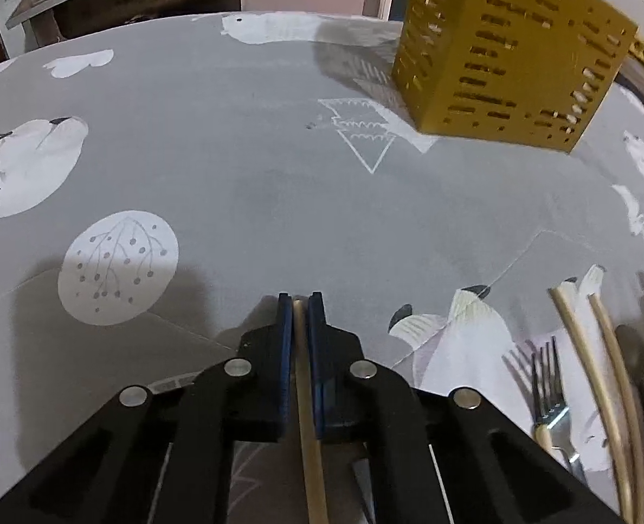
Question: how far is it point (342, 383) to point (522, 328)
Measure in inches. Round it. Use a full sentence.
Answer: In the real scene, point (342, 383) and point (522, 328) are separated by 4 in, point to point.

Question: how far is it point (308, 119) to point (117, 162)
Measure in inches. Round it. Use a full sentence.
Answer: In the real scene, point (308, 119) and point (117, 162) are separated by 4 in, point to point.

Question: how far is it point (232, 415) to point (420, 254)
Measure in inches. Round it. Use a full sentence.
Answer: In the real scene, point (232, 415) and point (420, 254) are separated by 4 in, point to point.

